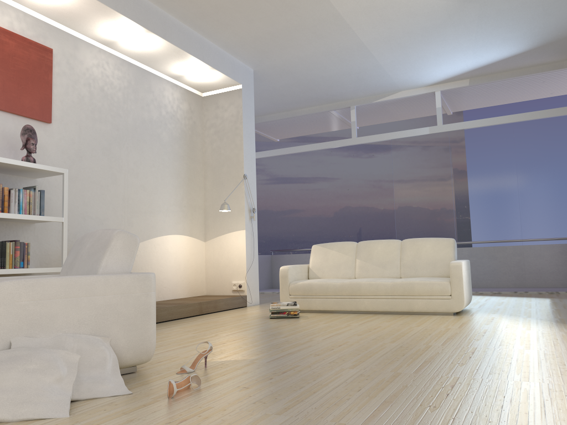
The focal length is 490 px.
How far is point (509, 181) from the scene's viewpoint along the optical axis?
7892 millimetres

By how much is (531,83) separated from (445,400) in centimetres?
777

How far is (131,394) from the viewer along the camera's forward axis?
2388 millimetres

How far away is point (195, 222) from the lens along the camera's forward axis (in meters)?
7.16

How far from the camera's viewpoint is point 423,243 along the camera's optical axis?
5.96 metres

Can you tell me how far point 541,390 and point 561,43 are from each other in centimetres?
636

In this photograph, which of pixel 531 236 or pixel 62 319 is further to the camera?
pixel 531 236

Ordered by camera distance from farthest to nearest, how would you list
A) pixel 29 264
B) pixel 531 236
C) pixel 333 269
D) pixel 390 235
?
pixel 390 235 > pixel 531 236 > pixel 333 269 > pixel 29 264

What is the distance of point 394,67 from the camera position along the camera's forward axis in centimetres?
765

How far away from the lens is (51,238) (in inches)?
196

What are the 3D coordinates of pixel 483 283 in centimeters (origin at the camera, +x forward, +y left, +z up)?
(795, -324, -114)

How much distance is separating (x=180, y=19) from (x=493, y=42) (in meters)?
4.29

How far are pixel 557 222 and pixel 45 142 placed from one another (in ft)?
23.5

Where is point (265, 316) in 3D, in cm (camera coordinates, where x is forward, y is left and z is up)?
(566, 21, -120)

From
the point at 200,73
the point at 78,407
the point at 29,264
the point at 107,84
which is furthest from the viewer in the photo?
the point at 200,73

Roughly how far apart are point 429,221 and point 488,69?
2617 millimetres

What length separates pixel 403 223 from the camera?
8602mm

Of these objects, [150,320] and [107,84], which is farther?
[107,84]

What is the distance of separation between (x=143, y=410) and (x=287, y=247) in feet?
38.0

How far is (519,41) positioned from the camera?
6.86 meters

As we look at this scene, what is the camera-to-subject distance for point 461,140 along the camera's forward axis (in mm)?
8274

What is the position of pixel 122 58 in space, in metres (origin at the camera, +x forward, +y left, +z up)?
(6.06, 1.99, 1.90)

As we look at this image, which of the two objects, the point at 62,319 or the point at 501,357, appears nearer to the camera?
the point at 62,319
